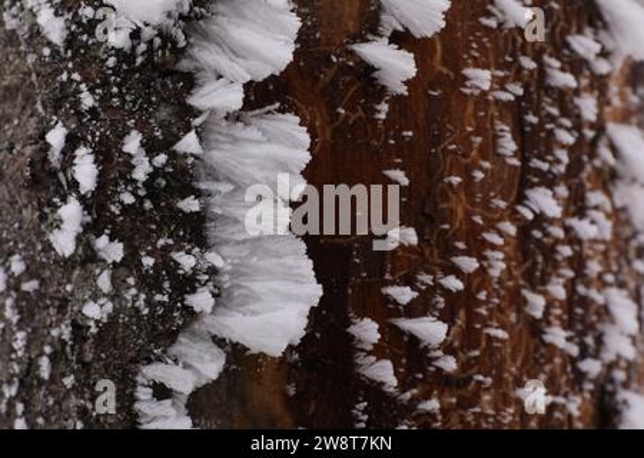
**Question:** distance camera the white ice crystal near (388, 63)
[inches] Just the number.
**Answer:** 22.8

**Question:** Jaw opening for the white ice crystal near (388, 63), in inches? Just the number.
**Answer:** 0.7

